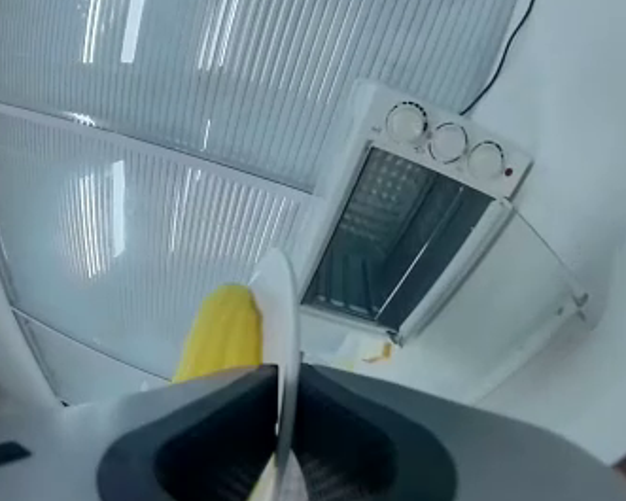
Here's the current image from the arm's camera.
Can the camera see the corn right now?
Yes
